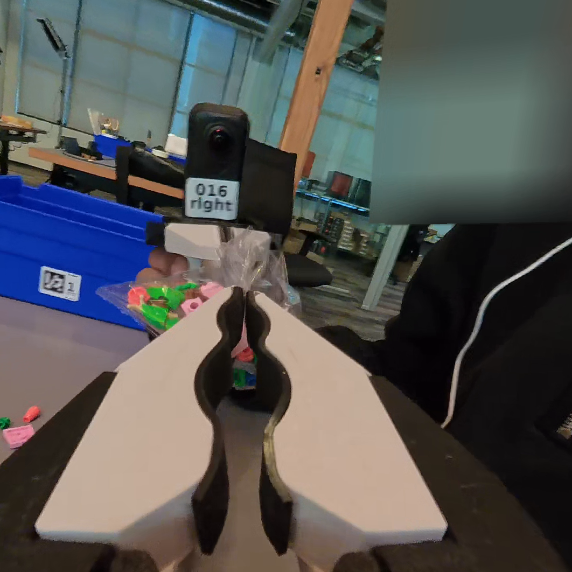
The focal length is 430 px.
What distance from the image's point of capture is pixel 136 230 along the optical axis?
63.0cm

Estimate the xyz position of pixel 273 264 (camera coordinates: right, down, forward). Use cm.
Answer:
(-0.6, -0.7, 18.1)

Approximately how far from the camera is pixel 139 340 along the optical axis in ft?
1.47

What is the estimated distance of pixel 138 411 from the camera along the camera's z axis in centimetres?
8.1

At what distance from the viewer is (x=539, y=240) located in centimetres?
29.8

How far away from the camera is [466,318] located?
1.159 feet

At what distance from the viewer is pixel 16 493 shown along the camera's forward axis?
63 millimetres

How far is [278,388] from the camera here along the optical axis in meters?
0.10

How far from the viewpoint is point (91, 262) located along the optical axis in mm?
439

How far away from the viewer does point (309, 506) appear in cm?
6.5
